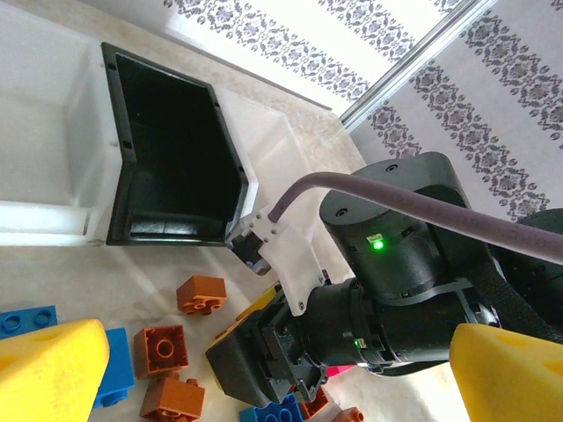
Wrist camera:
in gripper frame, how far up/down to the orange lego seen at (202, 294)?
Down by 0.115 m
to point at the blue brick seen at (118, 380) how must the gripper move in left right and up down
Left by 0.099 m; down by 0.114 m
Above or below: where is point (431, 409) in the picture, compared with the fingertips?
Below
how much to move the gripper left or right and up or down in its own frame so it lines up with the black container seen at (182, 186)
Left by 0.106 m; down by 0.069 m
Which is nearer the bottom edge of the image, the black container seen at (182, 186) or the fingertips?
The fingertips
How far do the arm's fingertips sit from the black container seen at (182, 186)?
0.313 m
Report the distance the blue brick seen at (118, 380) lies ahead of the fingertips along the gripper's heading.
0.076 m
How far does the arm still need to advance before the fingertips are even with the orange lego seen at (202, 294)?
0.159 m
